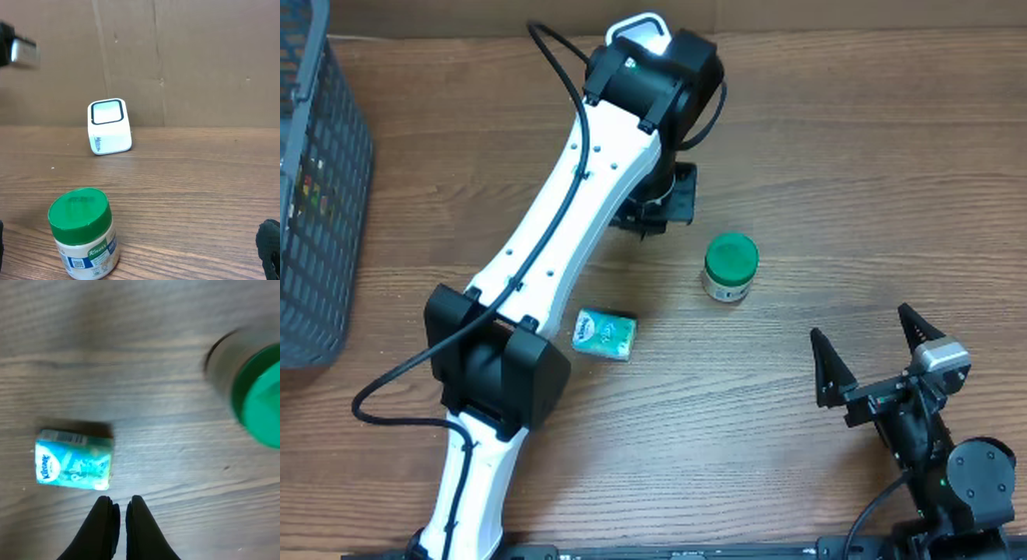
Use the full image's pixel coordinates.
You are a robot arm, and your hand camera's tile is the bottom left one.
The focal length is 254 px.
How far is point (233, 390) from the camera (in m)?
0.17
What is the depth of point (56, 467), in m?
0.25
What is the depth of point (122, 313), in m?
0.21
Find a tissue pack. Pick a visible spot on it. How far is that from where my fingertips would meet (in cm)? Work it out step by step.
Where the fingertips would meet: pixel (111, 510), depth ≈ 9.5 cm
Tissue pack: pixel (75, 459), depth ≈ 24.4 cm
Forward = object depth - fingertip depth = 24.4 - 9.5 = 14.9 cm
Right of the fingertips ≈ -3.6 cm
Down from the fingertips ≈ 0.3 cm
Straight-line distance = √(forward² + right² + down²) = √(14.9² + (-3.6)² + 0.3²) = 15.3 cm
